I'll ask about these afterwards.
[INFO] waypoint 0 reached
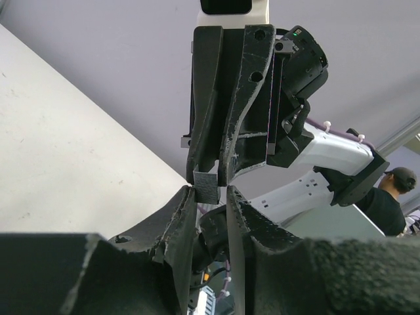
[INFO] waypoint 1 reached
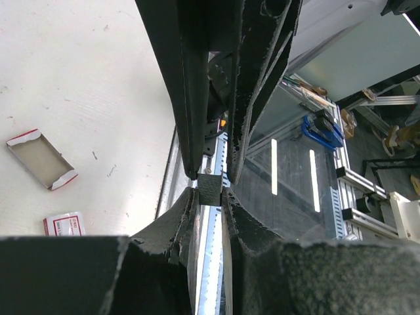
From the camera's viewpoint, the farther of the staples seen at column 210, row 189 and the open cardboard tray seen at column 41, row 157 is the open cardboard tray.
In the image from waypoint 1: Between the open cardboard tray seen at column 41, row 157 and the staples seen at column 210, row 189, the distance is twenty-eight centimetres.
